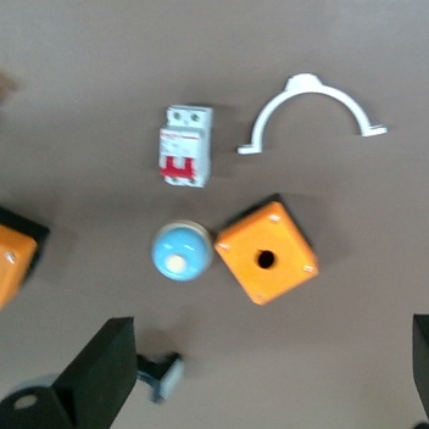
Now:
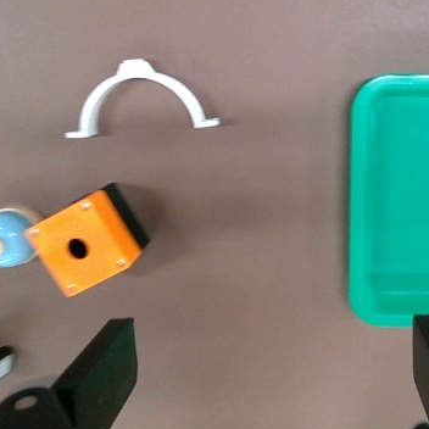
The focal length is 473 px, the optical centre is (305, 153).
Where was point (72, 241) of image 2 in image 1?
[260, 253]
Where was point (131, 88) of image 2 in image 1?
[297, 101]
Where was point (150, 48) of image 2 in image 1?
[315, 62]
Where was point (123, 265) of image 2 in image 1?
[310, 271]
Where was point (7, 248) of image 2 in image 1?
[187, 262]
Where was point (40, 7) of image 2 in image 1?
[207, 29]
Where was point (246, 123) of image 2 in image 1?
[407, 128]
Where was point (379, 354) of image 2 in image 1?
out of view
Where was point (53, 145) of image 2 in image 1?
[219, 161]
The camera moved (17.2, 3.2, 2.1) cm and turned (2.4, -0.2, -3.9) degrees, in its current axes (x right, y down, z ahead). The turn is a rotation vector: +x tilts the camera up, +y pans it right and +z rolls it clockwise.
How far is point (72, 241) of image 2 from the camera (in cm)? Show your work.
In image 1: (260, 253)
Lens distortion: small
Without the rotation = (260, 253) rotated by (-2.4, 0.2, 3.9) degrees = (254, 271)
Parallax in x = 254 - 72 = 182 px
Pixels from centre = 254 - 305 = -51 px
Depth = (focal length × move right - pixels from centre × move ahead) / parallax = (473 × 17.2 - (-51) × 2.1) / 182 = (8135.6 - (-107.1)) / 182 = 8242.7 / 182 = 45.3 cm
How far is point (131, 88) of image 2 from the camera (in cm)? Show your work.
In image 1: (297, 101)
Lens distortion: small
Without the rotation = (297, 101) rotated by (-2.4, 0.2, 3.9) degrees = (302, 121)
Parallax in x = 302 - 131 = 171 px
Pixels from centre = 302 - 305 = -3 px
Depth = (focal length × move right - pixels from centre × move ahead) / parallax = (473 × 17.2 - (-3) × 2.1) / 171 = (8135.6 - (-6.3)) / 171 = 8141.9 / 171 = 47.6 cm
